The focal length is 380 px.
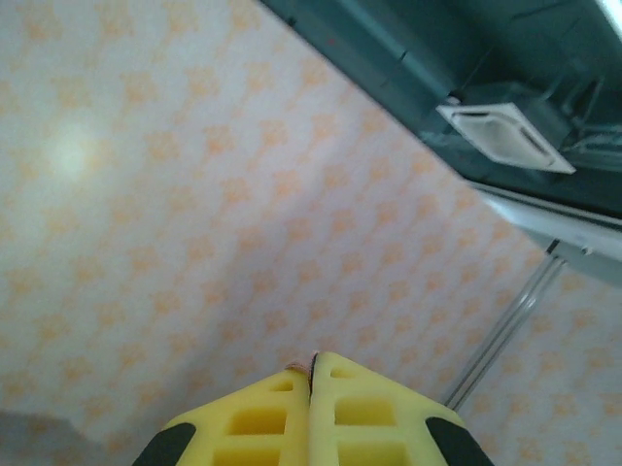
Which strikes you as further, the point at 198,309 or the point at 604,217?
the point at 604,217

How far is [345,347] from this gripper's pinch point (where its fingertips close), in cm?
80.5

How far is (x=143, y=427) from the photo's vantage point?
2.520 ft

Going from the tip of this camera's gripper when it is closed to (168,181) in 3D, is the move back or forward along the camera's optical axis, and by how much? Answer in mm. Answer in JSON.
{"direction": "forward", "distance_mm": 549}

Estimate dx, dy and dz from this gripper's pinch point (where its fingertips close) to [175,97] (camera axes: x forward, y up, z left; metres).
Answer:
(0.513, 0.252, 0.210)

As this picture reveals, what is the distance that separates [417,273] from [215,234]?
1.491ft

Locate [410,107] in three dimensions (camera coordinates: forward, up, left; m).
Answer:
(3.079, 1.025, -0.843)

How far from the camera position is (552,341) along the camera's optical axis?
866 mm

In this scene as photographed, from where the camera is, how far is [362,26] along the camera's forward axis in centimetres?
277.7

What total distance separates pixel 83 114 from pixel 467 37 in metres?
2.990

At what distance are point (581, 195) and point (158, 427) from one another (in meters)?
3.184

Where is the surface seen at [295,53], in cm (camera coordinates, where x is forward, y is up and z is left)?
(63.9, 30.3, 1.7)

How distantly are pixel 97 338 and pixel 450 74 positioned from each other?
3.063 m

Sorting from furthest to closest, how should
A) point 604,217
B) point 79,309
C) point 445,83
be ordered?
point 445,83, point 604,217, point 79,309

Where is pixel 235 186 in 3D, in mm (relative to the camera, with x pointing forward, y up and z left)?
(680, 84, 125)

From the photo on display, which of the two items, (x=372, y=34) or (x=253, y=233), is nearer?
(x=253, y=233)

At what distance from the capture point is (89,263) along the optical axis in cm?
64.5

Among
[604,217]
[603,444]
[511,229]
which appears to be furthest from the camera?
[604,217]

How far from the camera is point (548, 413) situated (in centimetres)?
81.9

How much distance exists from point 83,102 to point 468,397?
41.56 inches

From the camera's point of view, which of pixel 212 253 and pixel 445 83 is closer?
pixel 212 253

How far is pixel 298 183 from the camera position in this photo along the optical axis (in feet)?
2.341

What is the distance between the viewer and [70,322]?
2.177 ft

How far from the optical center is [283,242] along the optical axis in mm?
740

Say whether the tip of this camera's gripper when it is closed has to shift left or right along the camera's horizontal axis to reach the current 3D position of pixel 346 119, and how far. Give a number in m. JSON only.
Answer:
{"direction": "right", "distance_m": 0.073}

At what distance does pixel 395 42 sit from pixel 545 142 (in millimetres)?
1279

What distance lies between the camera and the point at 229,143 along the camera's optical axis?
2.144ft
